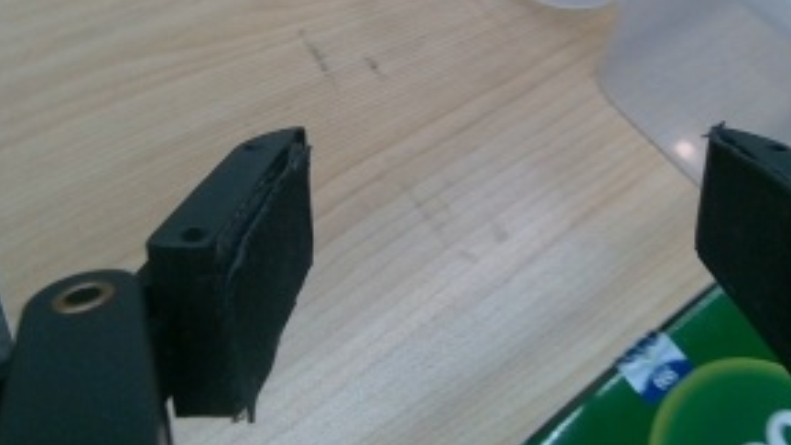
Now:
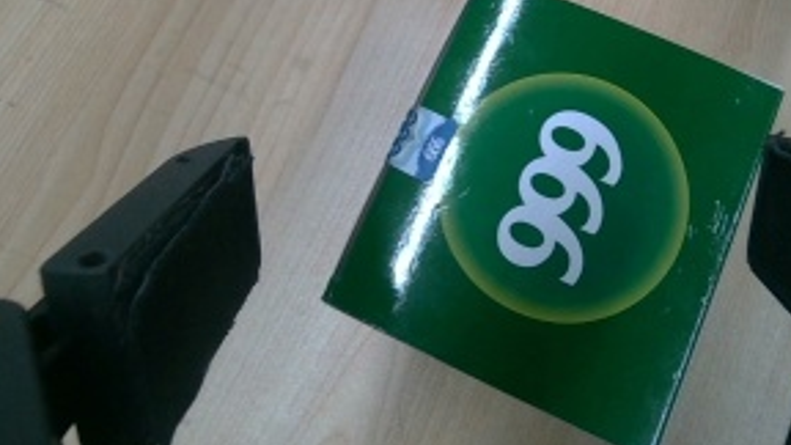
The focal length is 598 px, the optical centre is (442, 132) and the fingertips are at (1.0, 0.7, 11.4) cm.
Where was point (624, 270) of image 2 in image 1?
out of view
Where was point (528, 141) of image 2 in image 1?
[755, 421]
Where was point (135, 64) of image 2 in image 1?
[365, 157]
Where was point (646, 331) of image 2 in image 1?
out of view
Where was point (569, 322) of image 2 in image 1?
out of view
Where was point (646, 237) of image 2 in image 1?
out of view
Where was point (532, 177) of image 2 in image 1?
out of view
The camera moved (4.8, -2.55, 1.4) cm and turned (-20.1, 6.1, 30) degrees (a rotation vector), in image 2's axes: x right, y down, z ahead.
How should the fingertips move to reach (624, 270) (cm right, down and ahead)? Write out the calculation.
Match in image 1: out of view, so can't triangulate
Depth ≈ 12.9 cm
Right of the camera = (x − centre x) × depth ÷ focal length = (624 − 442) × 12.9 ÷ 598 = 3.9 cm
Down from the camera = (y − centre y) × depth ÷ focal length = (270 − 132) × 12.9 ÷ 598 = 3.0 cm
From the fingertips = (right, down, depth) − fingertips = (3.9, 3.0, 12.9) − (1.0, 0.7, 11.4) = (2.9, 2.3, 1.5) cm
Between the fingers? no
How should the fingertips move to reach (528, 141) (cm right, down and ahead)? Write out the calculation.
Match in image 1: (755, 421)
Lens distortion: small
With the camera's turn undone = (755, 421) rotated by (20.1, -6.1, -30) degrees = (706, 38)
Parallax in x = 706 − 528 = 178 px
Pixels from centre = 706 − 442 = 264 px
Depth = (focal length × move right − pixels from centre × move ahead) ÷ parallax = (598 × 4.8 − 264 × 1.4) ÷ 178 = (2870.4 − 369.6) ÷ 178 = 2500.8 ÷ 178 = 14.0 cm
Right of the camera = (x − centre x) × depth ÷ focal length = (528 − 442) × 14.0 ÷ 598 = 2.0 cm
Down from the camera = (y − centre y) × depth ÷ focal length = (141 − 132) × 14.0 ÷ 598 = 0.2 cm
From the fingertips = (right, down, depth) − fingertips = (2.0, 0.2, 14.0) − (1.0, 0.7, 11.4) = (1.0, -0.5, 2.6) cm
Between the fingers? no
